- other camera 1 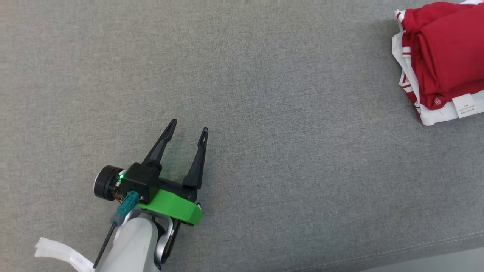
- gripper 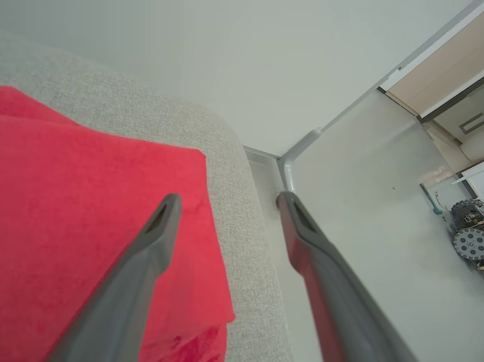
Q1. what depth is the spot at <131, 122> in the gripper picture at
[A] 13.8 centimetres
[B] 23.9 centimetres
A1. B

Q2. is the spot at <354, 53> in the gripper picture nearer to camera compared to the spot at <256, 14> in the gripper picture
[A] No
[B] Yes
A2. A

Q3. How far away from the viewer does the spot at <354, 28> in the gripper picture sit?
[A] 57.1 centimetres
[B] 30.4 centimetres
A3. A

